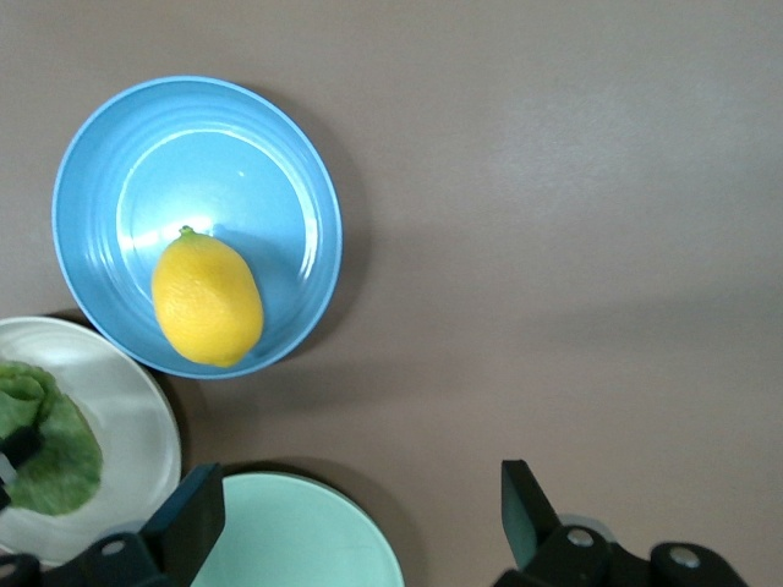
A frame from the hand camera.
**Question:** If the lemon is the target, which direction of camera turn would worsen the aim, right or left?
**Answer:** right

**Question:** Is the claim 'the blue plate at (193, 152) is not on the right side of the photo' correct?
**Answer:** yes

